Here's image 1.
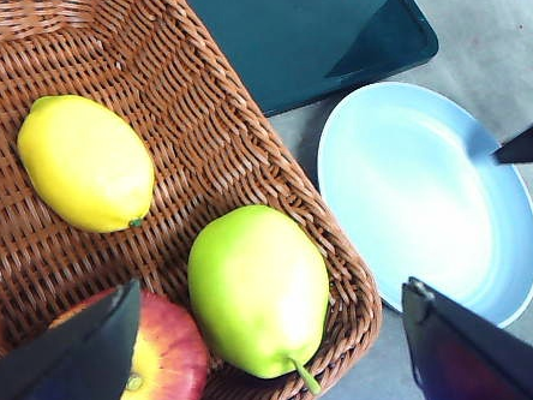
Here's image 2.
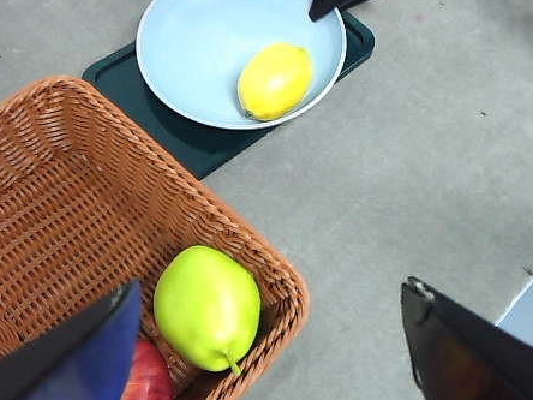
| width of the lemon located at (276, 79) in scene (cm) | 7.7 |
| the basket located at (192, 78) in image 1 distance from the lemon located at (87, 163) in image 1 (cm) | 9.6 |
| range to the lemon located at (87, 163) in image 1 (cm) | 26.4 |
